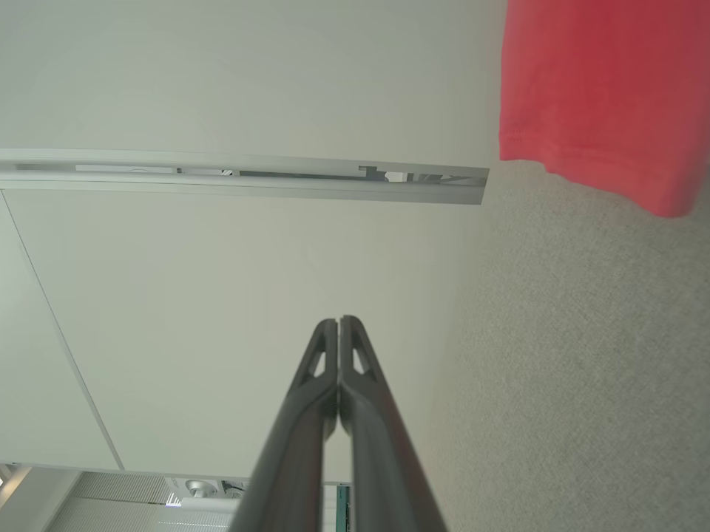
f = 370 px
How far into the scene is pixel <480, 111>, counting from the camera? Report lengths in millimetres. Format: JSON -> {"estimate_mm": 669}
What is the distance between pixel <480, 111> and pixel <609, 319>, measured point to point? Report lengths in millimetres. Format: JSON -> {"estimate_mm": 563}
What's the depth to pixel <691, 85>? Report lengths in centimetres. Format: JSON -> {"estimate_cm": 13.5}
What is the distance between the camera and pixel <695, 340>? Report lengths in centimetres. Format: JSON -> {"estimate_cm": 15.1}
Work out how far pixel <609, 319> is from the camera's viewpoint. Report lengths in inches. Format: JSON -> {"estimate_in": 7.8}
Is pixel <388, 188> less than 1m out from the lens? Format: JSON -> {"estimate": true}
